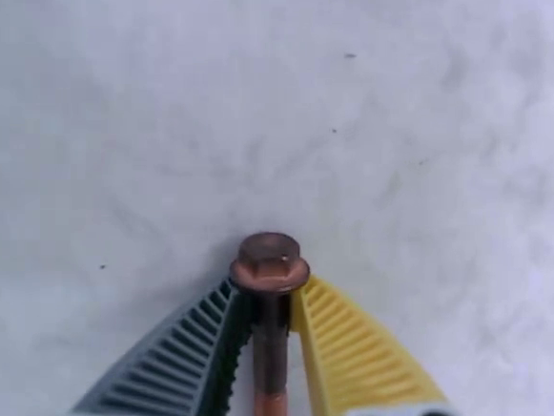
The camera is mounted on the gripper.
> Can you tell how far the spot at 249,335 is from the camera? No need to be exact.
Estimated at 12 centimeters.
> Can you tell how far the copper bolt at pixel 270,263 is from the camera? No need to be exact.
Estimated at 11 centimeters.
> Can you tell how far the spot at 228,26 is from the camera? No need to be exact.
Estimated at 10 centimeters.
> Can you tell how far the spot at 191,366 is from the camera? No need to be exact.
Estimated at 9 centimeters.
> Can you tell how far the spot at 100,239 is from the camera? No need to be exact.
Estimated at 11 centimeters.
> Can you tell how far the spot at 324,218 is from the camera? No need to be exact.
Estimated at 12 centimeters.
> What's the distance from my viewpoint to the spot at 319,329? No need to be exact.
Depth: 10 centimeters.
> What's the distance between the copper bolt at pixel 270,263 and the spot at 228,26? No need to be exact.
Roughly 6 centimeters in a straight line.
